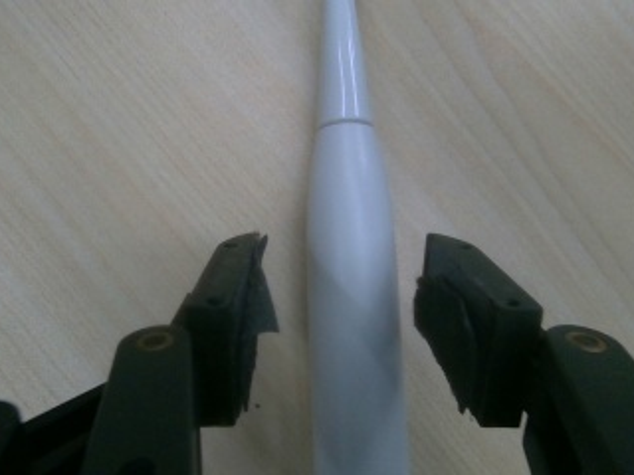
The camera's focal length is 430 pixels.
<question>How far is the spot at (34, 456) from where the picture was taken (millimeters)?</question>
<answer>~57 millimeters</answer>
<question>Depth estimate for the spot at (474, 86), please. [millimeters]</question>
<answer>~149 millimeters</answer>
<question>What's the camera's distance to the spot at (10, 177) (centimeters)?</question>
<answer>~12.6 centimeters</answer>
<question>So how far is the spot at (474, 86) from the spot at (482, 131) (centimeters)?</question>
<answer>~1.6 centimeters</answer>
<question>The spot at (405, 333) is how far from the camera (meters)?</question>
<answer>~0.138 meters</answer>
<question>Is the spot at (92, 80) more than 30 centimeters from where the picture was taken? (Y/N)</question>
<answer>N</answer>
